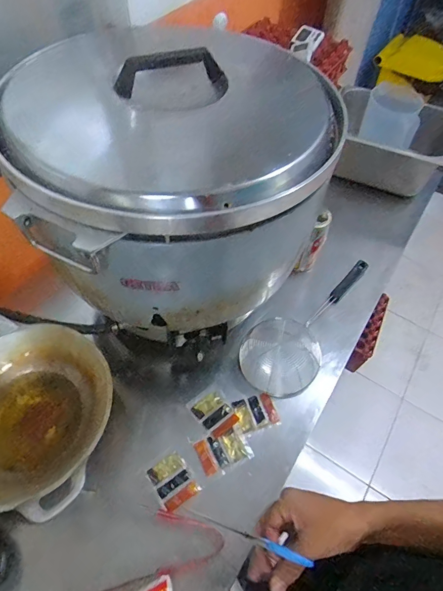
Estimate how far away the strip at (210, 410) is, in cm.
67.3
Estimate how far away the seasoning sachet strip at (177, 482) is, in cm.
60.4
